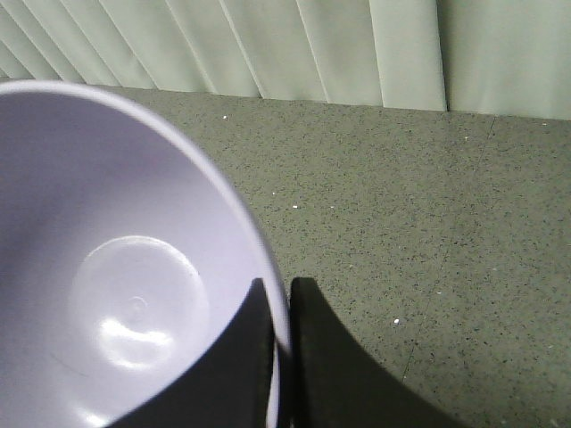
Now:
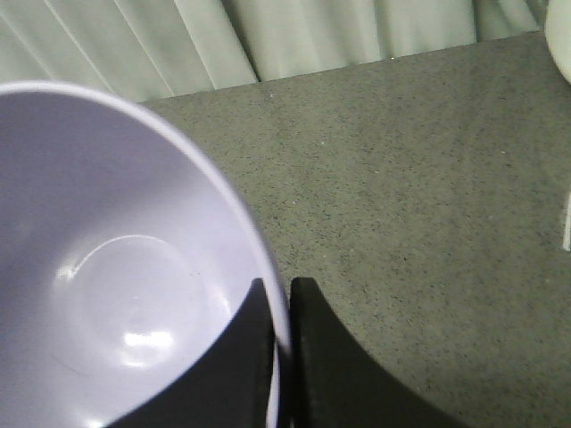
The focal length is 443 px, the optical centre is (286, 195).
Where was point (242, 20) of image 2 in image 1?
[456, 32]
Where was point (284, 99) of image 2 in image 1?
[487, 150]
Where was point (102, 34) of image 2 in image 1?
[265, 17]
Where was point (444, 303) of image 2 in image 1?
out of view
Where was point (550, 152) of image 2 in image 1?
out of view
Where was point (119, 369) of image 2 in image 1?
moved
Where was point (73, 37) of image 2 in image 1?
[230, 16]
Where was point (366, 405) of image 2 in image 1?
on the gripper
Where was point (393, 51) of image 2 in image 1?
out of view
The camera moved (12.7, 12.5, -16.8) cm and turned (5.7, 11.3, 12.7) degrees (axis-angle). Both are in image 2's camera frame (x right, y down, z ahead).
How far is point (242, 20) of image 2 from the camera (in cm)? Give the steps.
Same point in image 1: (456, 32)
Lens distortion: small
With the camera's turn undone = (456, 32) rotated by (-5.7, -11.3, -12.7) degrees = (327, 65)
Disparity in x = 327 - 242 = 85 px
Pixels from centre = 327 - 286 = 41 px
Depth = (focal length · move right - pixels from centre · move ahead) / disparity = (443 · 12.7 - 41 · (-16.8)) / 85 = (5626.1 - (-688.8)) / 85 = 6314.9 / 85 = 74.3 cm
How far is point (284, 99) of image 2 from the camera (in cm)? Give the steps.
Same point in image 1: (487, 150)
Lens distortion: small
With the camera's turn undone = (487, 150) rotated by (-5.7, -11.3, -12.7) degrees = (380, 165)
Disparity in x = 380 - 284 = 96 px
Pixels from centre = 380 - 286 = 94 px
Depth = (focal length · move right - pixels from centre · move ahead) / disparity = (443 · 12.7 - 94 · (-16.8)) / 96 = (5626.1 - (-1579.2)) / 96 = 7205.3 / 96 = 75.1 cm
